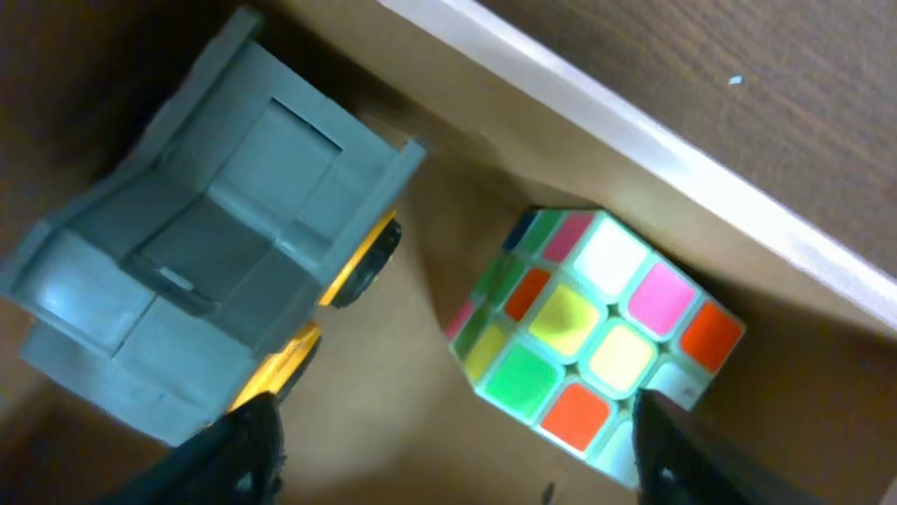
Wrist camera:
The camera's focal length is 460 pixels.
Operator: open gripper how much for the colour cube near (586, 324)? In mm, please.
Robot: Roughly 74 mm.
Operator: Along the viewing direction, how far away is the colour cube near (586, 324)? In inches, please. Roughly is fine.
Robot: It's about 5 in away.
